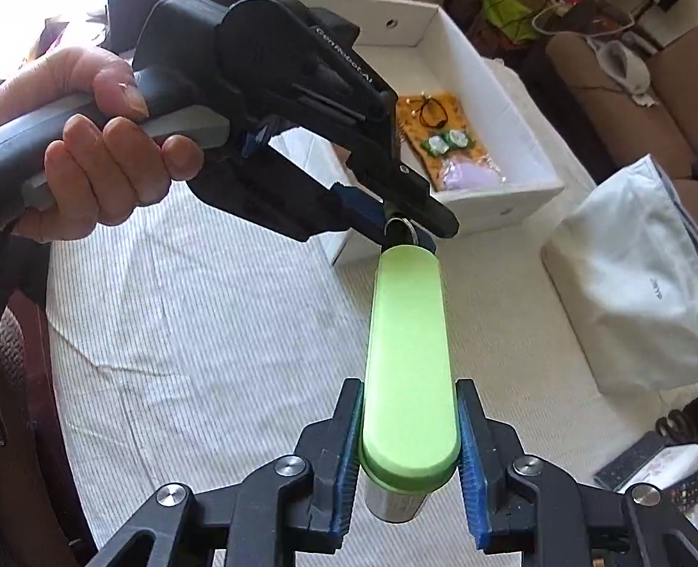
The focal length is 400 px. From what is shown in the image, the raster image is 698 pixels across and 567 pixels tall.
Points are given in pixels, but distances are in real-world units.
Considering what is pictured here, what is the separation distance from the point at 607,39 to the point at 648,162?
3.561ft

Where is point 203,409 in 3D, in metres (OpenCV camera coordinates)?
(-0.141, 0.117, 0.347)

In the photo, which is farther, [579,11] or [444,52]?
[579,11]

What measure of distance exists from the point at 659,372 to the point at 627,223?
0.701 feet

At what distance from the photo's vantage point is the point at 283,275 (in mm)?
421

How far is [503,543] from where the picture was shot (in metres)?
0.060

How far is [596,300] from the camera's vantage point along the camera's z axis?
0.460 metres

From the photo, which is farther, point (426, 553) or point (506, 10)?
point (506, 10)

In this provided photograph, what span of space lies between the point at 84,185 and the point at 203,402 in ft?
0.890

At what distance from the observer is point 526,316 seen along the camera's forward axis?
49.0 cm

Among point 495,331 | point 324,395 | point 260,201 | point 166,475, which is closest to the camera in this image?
point 260,201

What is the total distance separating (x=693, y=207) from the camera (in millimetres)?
835

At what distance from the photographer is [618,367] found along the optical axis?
0.451 m

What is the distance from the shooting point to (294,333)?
40.1 centimetres

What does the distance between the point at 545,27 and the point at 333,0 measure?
108.5 cm

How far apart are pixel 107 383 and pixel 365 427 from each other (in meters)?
0.339

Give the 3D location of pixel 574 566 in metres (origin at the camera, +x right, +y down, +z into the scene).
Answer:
(0.035, 0.047, 0.045)

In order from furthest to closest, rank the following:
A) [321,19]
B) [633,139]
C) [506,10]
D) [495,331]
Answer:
[506,10] > [633,139] > [495,331] > [321,19]

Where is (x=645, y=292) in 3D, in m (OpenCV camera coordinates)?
(0.378, 0.010, 0.406)

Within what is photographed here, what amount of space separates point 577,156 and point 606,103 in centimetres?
21.8

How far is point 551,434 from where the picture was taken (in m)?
0.432

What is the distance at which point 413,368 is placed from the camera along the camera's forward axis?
4.46 inches

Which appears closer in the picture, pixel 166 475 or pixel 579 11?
pixel 166 475
